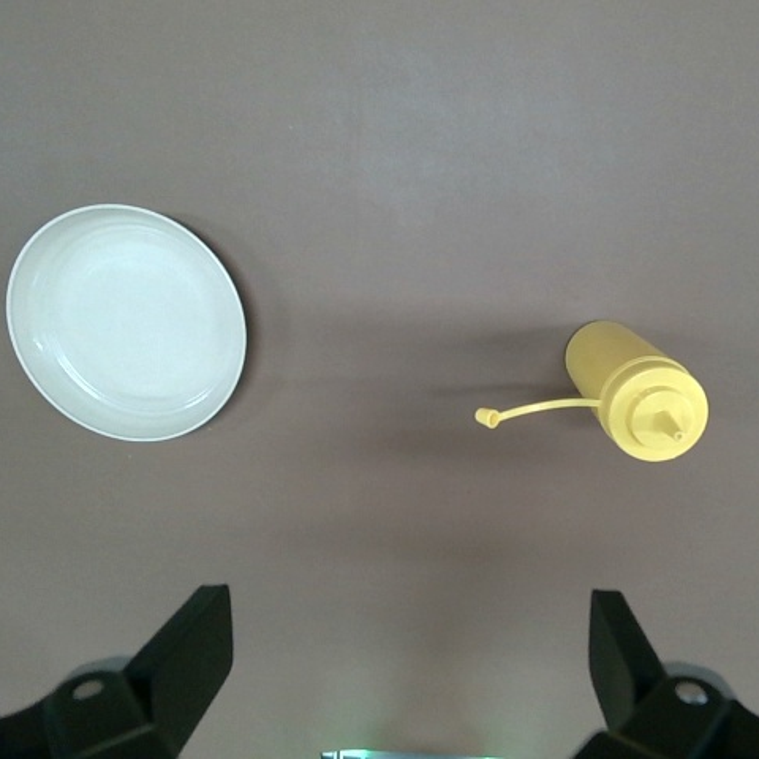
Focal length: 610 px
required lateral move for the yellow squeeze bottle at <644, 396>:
Right.
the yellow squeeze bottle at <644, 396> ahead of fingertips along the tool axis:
20.3 centimeters.
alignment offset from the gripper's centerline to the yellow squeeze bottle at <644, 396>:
Right 12.5 centimeters, then up 2.8 centimeters.
